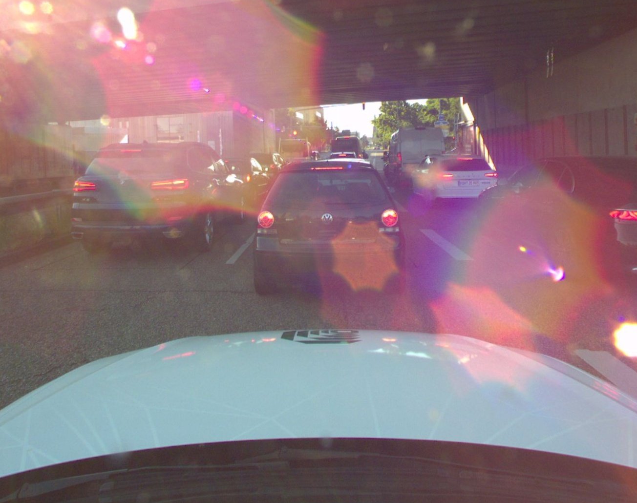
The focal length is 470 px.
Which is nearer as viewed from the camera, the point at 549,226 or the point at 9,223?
the point at 549,226

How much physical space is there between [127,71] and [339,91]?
14203mm

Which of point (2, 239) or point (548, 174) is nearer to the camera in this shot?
point (548, 174)

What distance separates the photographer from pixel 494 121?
2657 centimetres

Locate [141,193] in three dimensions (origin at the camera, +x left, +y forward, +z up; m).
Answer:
(2.52, 6.72, 0.83)

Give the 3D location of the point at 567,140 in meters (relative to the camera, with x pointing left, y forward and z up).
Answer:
(-9.24, 17.24, 4.06)

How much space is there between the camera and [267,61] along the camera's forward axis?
17245 millimetres

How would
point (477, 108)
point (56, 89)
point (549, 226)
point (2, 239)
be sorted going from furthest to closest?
point (477, 108), point (56, 89), point (2, 239), point (549, 226)

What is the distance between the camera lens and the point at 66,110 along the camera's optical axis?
1318 inches

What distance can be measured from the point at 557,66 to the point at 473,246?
1359 centimetres

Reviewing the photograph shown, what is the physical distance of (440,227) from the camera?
9.71 meters

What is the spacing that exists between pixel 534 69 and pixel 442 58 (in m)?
6.14

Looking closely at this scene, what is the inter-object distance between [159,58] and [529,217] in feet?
46.7

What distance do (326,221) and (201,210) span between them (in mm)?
3020

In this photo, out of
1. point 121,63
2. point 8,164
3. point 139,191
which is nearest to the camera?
point 139,191

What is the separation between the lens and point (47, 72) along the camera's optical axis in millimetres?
17522

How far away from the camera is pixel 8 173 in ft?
116

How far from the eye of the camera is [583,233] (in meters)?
5.28

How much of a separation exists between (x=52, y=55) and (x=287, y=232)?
14562 mm

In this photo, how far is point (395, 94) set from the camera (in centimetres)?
3068

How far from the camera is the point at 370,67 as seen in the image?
1936 cm

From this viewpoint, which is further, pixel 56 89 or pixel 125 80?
pixel 56 89

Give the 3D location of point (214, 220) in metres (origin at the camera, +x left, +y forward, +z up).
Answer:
(1.72, 7.88, 0.52)
